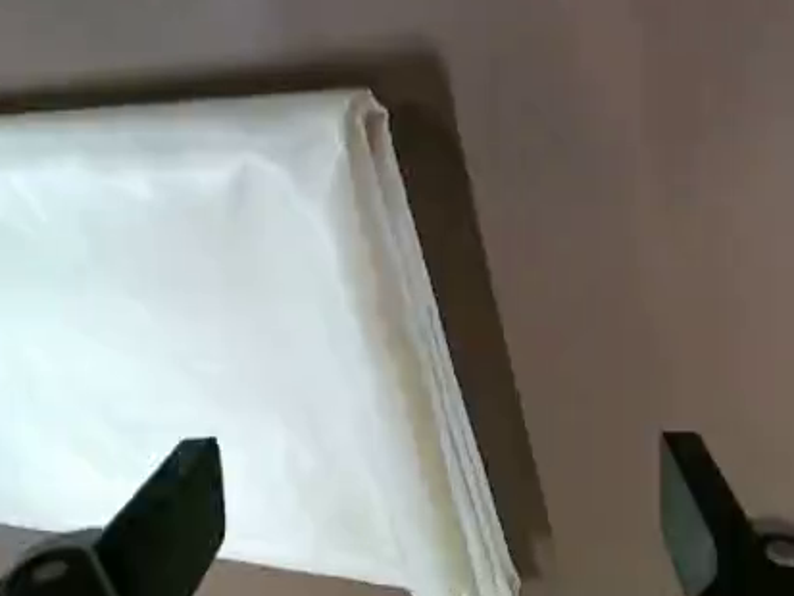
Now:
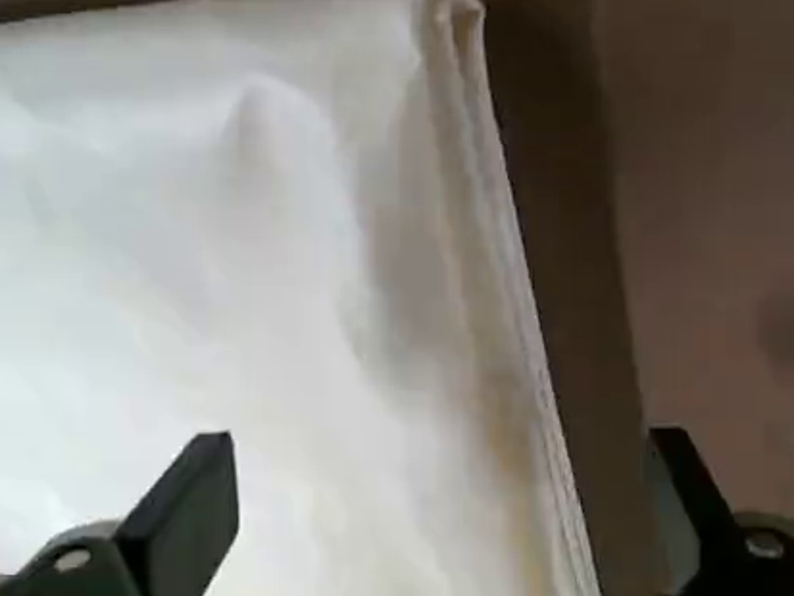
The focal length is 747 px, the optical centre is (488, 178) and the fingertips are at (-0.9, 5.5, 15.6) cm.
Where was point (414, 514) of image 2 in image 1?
[360, 448]
